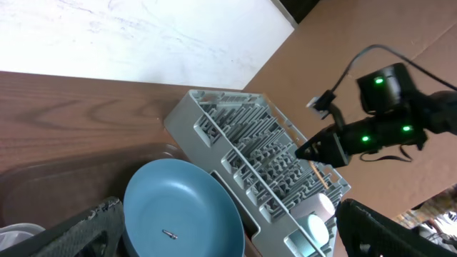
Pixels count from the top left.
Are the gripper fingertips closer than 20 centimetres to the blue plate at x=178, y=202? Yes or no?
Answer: no
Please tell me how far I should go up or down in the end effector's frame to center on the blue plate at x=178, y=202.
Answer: down 21.6 centimetres
